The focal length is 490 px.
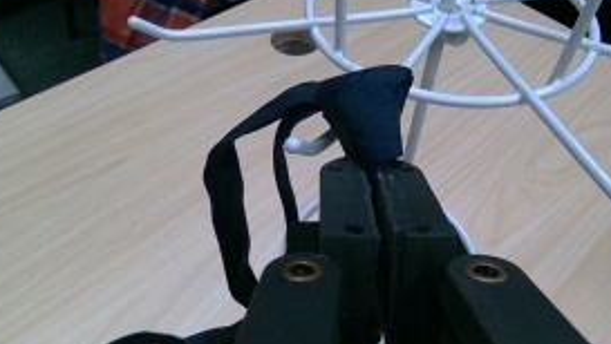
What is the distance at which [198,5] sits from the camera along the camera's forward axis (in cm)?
100.3

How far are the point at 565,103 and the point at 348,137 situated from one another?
40.3cm

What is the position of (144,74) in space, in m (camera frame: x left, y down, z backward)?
(0.145, -0.088, -0.456)

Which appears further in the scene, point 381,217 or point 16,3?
point 16,3

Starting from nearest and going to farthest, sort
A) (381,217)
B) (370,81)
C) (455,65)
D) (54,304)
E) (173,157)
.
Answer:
(381,217)
(370,81)
(54,304)
(173,157)
(455,65)

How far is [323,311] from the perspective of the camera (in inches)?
2.63

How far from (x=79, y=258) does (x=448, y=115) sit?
31.7 cm

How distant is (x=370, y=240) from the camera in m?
0.085

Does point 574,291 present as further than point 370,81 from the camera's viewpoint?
Yes

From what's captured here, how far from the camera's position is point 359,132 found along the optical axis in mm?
119

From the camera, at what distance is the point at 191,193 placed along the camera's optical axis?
372 millimetres

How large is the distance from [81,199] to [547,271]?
34.3cm

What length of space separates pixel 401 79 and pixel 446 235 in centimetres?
5.6

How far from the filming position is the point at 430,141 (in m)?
0.410

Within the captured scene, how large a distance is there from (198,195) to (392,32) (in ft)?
0.897

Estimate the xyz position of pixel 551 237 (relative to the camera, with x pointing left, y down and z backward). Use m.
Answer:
(-0.185, 0.050, -0.352)

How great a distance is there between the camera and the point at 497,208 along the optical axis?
1.206 ft

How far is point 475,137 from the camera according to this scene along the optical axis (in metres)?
0.415

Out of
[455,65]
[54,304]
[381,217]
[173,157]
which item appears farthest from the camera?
[455,65]

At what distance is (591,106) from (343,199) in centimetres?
44.1

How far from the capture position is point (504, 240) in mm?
349

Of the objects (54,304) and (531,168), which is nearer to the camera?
(54,304)

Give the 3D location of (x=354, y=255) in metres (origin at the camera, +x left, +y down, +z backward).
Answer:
(-0.009, 0.015, -0.085)
